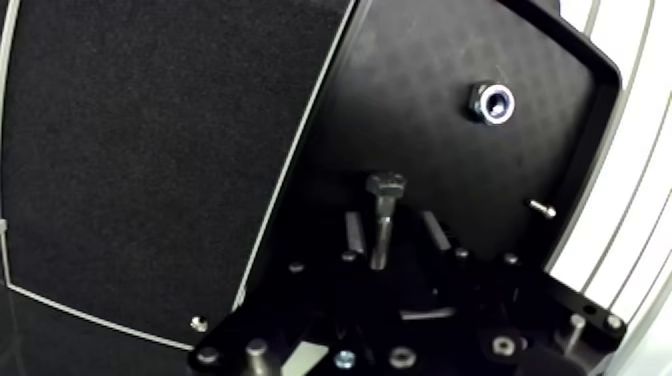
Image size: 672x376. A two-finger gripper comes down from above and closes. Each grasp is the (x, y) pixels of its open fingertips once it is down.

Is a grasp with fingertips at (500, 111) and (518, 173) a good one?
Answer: No

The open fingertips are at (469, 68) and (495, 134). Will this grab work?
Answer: Yes

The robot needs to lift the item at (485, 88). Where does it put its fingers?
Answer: [[477, 143], [492, 60]]

